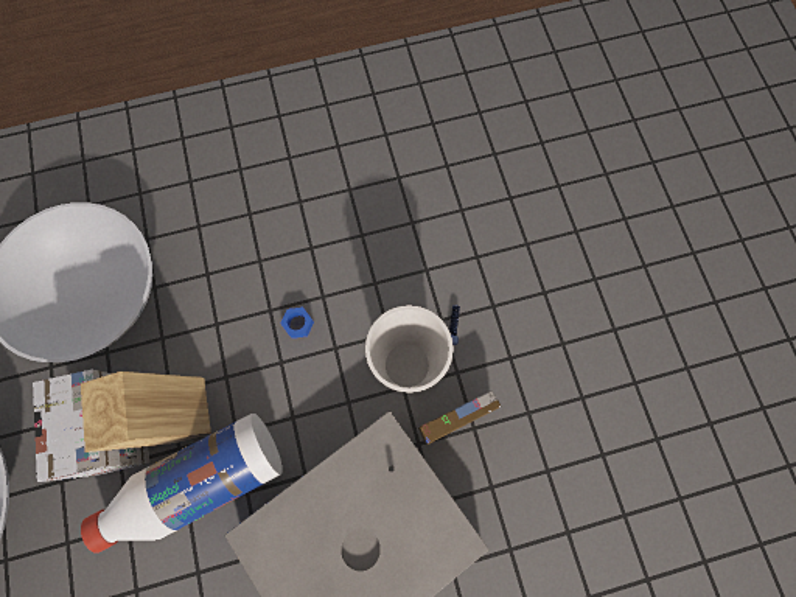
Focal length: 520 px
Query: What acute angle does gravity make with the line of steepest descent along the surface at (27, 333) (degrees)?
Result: 36°
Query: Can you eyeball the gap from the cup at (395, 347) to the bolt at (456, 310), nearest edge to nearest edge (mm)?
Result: 18 mm
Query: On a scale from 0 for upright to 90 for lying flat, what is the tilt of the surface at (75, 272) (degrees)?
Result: 88°
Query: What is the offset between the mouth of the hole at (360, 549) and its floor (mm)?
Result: 8 mm
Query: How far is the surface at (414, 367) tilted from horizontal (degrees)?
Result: 0°
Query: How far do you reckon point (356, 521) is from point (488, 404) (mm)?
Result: 142 mm
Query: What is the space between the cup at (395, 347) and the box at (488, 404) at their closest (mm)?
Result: 28 mm
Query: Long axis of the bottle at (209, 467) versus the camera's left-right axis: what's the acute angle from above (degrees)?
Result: 28°
